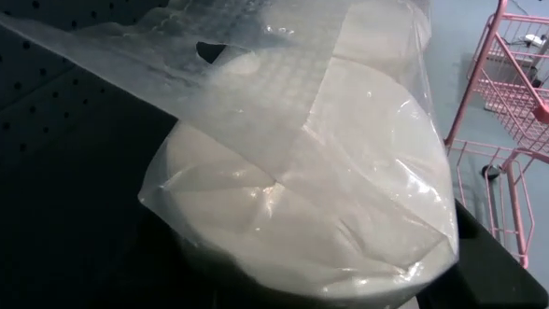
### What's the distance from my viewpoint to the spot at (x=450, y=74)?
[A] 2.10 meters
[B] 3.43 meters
A

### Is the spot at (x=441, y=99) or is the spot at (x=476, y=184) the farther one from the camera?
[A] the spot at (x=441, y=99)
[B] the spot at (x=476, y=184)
A

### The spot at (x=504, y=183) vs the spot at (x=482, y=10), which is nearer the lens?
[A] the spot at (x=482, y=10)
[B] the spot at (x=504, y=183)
B

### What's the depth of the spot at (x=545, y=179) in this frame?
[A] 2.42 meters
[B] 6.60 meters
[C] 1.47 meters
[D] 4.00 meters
C

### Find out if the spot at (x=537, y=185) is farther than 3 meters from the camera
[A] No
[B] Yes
A

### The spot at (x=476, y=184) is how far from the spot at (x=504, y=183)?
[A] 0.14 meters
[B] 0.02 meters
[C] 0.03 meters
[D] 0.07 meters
A

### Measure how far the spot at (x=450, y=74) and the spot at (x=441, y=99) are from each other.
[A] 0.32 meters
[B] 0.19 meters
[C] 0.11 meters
A

